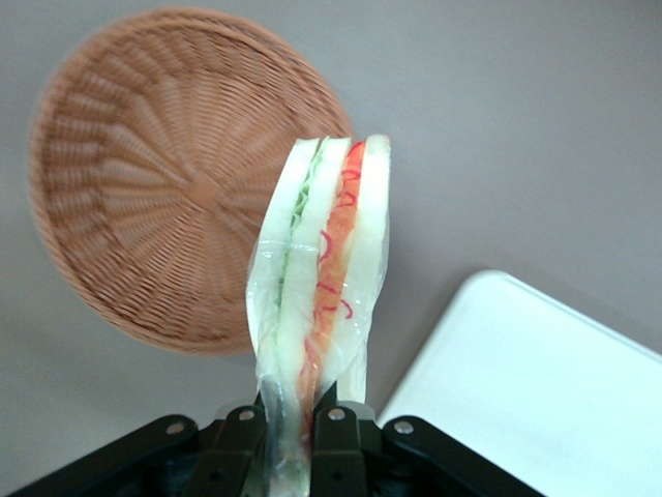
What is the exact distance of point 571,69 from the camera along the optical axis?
1.153ft

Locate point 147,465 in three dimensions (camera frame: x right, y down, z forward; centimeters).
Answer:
(-4.5, 5.1, 9.7)

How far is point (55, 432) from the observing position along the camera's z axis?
18.32 inches

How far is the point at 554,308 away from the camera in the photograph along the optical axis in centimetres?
39.7

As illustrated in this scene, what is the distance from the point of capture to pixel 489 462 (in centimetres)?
9.6

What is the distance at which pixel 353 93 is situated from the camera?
367 millimetres

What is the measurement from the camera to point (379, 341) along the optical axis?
0.418 m

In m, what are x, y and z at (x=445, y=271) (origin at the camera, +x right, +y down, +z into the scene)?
(0.110, 0.018, 0.398)

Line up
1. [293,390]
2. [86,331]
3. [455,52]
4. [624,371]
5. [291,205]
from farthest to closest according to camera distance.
[86,331] > [624,371] > [455,52] > [291,205] > [293,390]

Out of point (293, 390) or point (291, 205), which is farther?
point (291, 205)

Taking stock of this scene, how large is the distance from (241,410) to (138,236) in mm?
331

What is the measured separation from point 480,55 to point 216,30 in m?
0.226

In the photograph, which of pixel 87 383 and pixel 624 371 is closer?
pixel 624 371

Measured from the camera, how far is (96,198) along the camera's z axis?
0.387m

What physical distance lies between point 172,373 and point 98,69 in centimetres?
30.5

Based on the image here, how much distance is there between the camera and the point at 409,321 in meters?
0.411

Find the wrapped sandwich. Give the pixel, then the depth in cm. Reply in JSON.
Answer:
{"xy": [321, 280], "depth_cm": 14.3}

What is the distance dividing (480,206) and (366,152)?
24.2 centimetres
